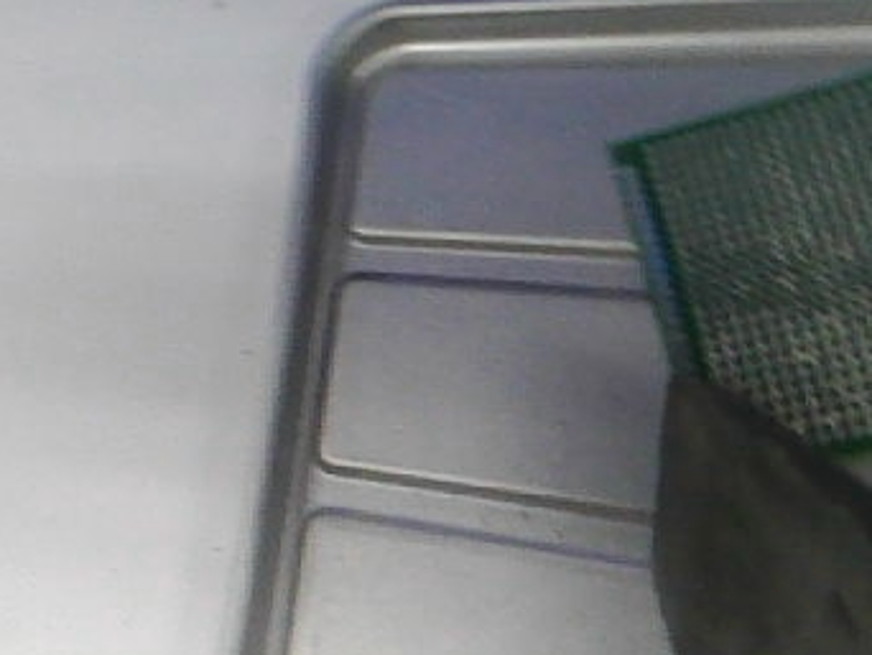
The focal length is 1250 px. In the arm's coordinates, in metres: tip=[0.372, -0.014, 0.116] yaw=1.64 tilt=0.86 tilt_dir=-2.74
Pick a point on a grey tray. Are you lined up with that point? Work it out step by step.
Grey tray: at (345, 414)
Where the gripper would land if lowered straight down: (543, 605)
Offset right in the picture ≈ -0.033 m
Offset up in the picture ≈ 0.034 m
Picture right, in the arm's axes = (cos(yaw), sin(yaw)) = (cos(1.64), sin(1.64)) = (-0.069, 0.998)
Picture up, in the arm's axes = (-sin(yaw), cos(yaw)) = (-0.998, -0.069)
Move = offset right · picture right + offset up · picture up = -0.033 · (-0.069, 0.998) + 0.034 · (-0.998, -0.069) = (-0.032, -0.035) m
New position = tip + move = (0.372, -0.014) + (-0.032, -0.035) = (0.340, -0.049) m
Distance to move = √((-0.032)² + (-0.035)²) = 0.047 m
Lined up (within 0.02 m)? 0.047 ≥ 0.02, so no
